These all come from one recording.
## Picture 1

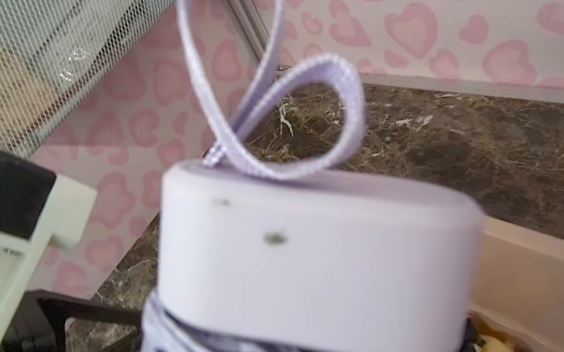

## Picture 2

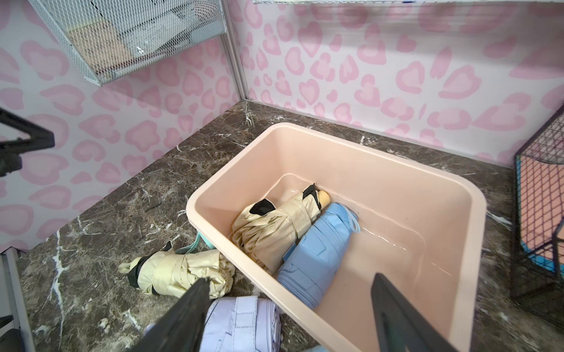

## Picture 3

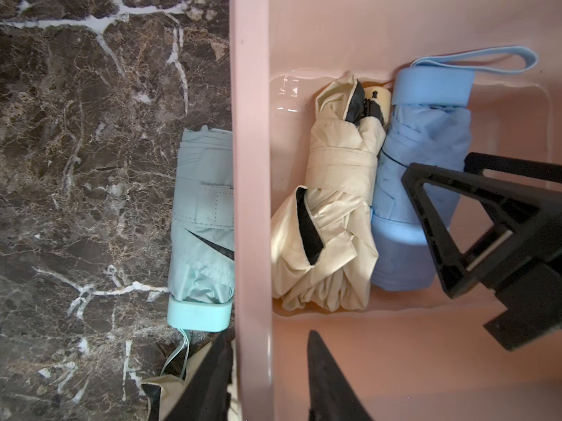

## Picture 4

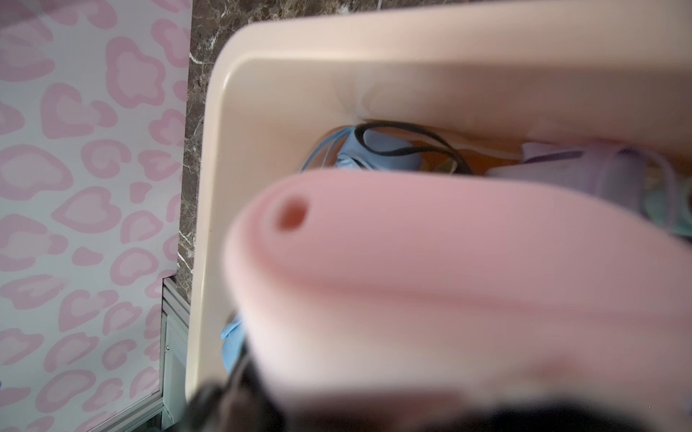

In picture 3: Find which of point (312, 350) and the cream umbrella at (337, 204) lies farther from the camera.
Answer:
cream umbrella at (337, 204)
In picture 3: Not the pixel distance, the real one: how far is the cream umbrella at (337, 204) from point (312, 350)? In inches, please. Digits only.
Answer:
3.9
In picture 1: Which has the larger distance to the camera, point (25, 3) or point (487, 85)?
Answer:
point (487, 85)
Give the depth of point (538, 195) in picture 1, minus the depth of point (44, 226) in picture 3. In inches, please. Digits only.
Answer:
7.5
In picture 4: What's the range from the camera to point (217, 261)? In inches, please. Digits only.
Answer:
4.9
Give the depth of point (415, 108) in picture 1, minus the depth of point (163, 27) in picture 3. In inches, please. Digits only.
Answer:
12.6
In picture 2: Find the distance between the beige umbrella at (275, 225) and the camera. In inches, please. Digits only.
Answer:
11.6
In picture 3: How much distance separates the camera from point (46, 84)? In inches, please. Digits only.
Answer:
7.5
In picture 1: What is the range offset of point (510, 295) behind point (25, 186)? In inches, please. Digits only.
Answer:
4.0
